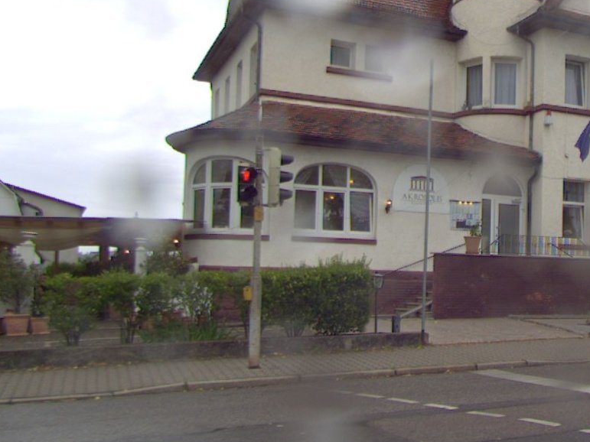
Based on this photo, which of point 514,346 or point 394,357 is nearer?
point 394,357

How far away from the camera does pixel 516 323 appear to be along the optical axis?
1548cm

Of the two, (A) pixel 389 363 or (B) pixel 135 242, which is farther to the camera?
(B) pixel 135 242

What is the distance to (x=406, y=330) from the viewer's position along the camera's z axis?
45.8ft

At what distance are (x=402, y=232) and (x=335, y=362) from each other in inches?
347

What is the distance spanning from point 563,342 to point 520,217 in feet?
25.8

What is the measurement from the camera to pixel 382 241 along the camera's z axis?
19674 mm

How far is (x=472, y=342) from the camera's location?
43.9 feet

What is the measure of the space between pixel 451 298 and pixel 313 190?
6409 millimetres

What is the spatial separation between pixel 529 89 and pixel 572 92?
1.57 metres

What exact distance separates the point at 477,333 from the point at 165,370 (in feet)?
20.8

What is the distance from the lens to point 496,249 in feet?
59.8

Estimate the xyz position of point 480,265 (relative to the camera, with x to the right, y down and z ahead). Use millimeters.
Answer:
(4553, 1055, 18065)

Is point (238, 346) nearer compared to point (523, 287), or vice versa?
point (238, 346)

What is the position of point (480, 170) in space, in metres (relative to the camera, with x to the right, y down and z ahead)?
(5.12, -1.38, 20.48)

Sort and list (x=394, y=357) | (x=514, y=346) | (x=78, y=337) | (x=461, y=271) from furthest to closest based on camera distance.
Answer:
1. (x=461, y=271)
2. (x=78, y=337)
3. (x=514, y=346)
4. (x=394, y=357)

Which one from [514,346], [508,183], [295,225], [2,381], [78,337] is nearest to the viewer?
[2,381]

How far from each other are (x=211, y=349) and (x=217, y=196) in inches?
365

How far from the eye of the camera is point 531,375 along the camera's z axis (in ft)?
32.2

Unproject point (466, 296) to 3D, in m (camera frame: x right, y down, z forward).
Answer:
(4.16, 1.77, 17.96)

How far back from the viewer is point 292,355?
40.4ft

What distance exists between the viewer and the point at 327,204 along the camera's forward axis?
19636 mm

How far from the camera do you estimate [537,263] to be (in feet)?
60.7
